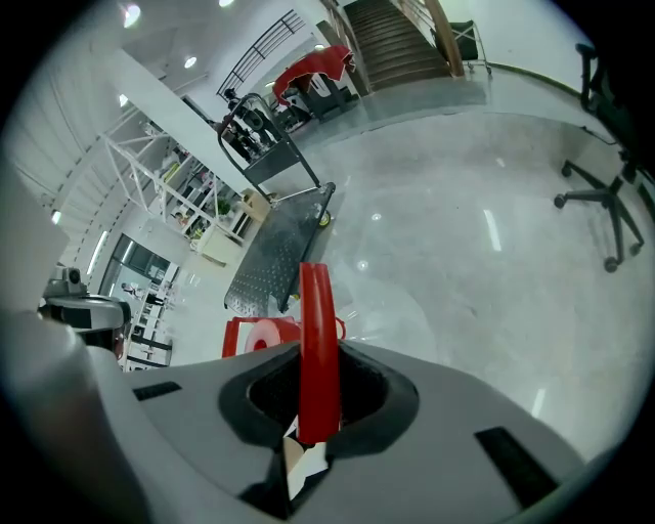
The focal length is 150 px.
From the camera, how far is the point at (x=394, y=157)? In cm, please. Approximately 86 cm
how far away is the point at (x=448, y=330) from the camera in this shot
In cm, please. Approximately 42 cm
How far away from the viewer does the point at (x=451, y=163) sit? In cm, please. Approximately 66 cm
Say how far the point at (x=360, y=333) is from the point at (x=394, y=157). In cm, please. Approximately 109 cm
